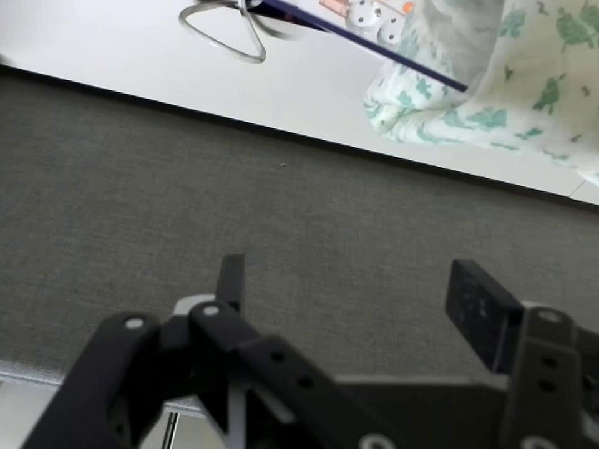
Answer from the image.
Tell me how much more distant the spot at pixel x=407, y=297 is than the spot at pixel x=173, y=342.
45.1 cm behind.
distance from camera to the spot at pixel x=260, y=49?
I'd say 58.4 cm.
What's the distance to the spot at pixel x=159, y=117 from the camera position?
65.9 cm.
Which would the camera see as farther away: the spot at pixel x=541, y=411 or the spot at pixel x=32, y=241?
The spot at pixel x=32, y=241, it's more distant.
